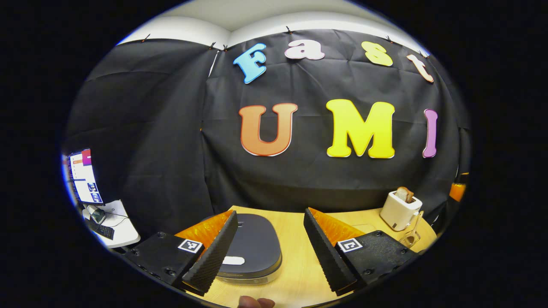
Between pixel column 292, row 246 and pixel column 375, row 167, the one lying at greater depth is pixel column 375, row 167.
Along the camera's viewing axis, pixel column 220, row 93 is 74.2 centimeters out.
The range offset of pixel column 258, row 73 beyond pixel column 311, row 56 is 14.9 centimeters.
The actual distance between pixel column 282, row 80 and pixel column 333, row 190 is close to 68.4 centimeters.
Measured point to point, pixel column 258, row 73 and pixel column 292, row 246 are 97.7 centimeters apart.
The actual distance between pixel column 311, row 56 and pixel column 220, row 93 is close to 60.7 centimeters.
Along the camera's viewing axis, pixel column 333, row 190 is 56.9 centimeters out.
